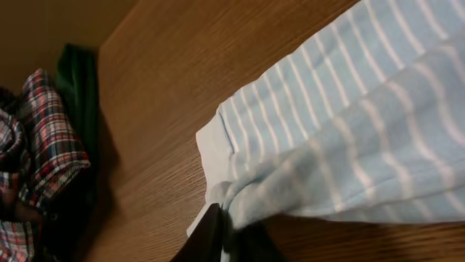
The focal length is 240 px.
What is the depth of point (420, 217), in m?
0.102
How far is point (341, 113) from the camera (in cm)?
12.6
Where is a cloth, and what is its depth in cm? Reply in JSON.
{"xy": [55, 148], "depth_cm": 25.8}
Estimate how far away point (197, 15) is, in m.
0.232
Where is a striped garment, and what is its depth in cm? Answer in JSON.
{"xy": [331, 143], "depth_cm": 12.0}
